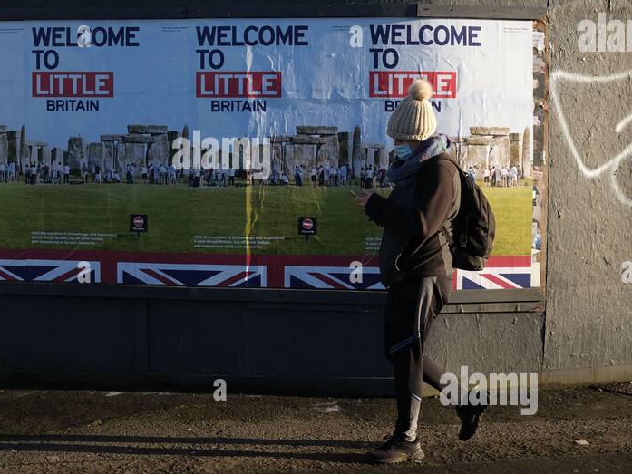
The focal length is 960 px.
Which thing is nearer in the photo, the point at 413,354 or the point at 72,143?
the point at 413,354

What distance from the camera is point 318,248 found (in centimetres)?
676

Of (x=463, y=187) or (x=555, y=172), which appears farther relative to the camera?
(x=555, y=172)

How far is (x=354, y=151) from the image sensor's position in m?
6.74

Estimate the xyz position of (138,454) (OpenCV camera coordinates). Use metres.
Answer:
(-1.02, 1.25, 5.52)

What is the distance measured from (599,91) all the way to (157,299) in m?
3.49

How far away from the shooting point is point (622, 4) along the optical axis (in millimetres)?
7097

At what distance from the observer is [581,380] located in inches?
285

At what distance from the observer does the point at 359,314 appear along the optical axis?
6.82m

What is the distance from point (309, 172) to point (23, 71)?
2179 millimetres

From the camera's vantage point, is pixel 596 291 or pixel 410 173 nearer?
pixel 410 173

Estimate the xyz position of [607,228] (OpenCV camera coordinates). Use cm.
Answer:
(209, -6, 719)

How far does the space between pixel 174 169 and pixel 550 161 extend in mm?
2655

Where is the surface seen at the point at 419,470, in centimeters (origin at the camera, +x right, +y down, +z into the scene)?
(55, 127, 538)

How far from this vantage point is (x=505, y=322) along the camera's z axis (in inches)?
276

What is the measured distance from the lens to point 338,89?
6699 millimetres

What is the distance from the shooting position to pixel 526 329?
7.06 meters

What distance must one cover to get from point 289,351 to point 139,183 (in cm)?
159

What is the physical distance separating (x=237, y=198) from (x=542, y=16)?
249cm

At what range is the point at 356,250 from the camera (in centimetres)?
676

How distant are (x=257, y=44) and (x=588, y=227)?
8.85 feet
